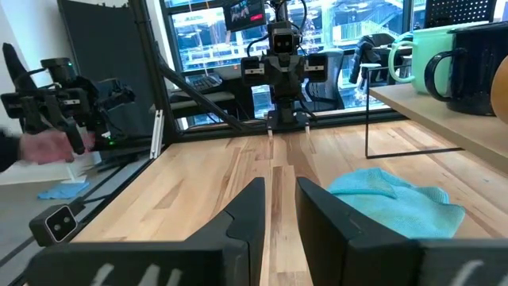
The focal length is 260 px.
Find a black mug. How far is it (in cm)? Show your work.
Location: (479, 52)
Edges: (455, 111), (474, 26)
Apparent size = sqrt((474 - 455)^2 + (111 - 26)^2) = 87 px
True size: about 9.1 cm
Depth = focal length * true size / apparent size = 260 * 9.1 / 87 = 27.2 cm
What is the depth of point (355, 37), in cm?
375.4
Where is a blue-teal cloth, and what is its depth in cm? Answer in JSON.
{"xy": [409, 207], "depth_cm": 32.5}
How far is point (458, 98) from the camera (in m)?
0.296
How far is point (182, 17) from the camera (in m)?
3.636
